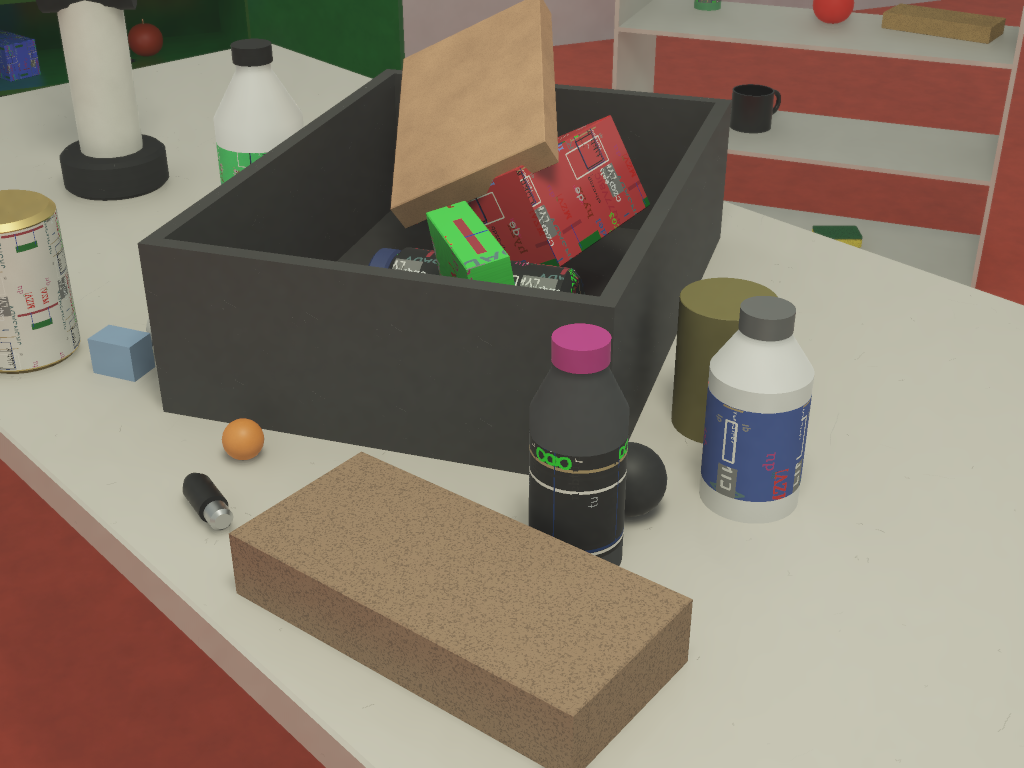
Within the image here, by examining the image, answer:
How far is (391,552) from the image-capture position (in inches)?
25.73

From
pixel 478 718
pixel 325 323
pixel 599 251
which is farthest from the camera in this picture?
pixel 599 251

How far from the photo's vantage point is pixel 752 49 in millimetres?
3966

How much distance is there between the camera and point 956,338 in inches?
37.17

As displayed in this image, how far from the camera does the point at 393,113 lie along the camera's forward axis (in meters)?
1.127

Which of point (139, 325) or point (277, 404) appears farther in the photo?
point (139, 325)

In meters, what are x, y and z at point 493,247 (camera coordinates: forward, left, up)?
(0.788, 0.011, 0.083)

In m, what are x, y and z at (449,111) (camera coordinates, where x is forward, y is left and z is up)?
(0.962, 0.046, 0.202)

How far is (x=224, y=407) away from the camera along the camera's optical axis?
0.836 meters

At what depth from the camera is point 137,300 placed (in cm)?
100.1

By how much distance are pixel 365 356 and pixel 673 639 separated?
27.2cm

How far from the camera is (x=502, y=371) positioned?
75.8 cm

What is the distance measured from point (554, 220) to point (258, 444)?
264 mm

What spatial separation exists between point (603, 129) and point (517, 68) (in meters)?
0.078

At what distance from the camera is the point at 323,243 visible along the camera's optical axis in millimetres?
1028

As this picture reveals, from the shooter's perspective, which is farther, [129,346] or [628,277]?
[129,346]

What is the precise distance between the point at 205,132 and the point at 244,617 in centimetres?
80.1
